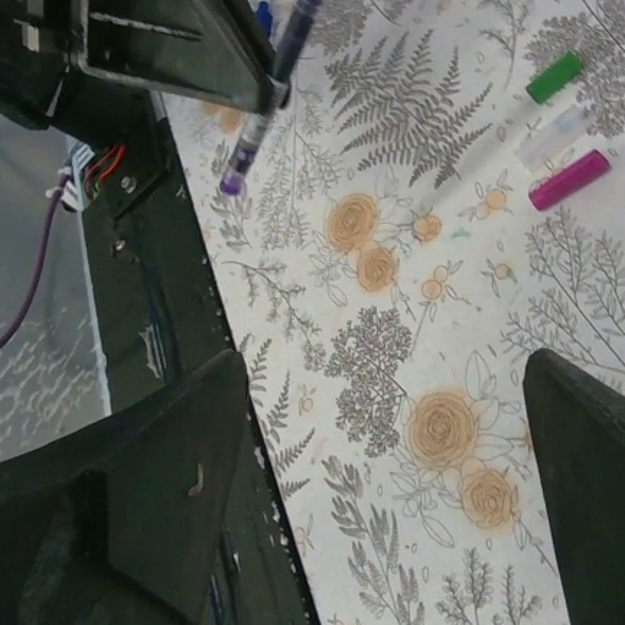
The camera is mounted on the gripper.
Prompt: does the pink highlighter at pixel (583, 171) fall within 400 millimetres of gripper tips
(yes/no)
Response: yes

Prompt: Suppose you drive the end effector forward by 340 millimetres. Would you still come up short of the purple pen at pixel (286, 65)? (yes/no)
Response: no

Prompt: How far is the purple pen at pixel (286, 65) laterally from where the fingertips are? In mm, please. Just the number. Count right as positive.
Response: -39

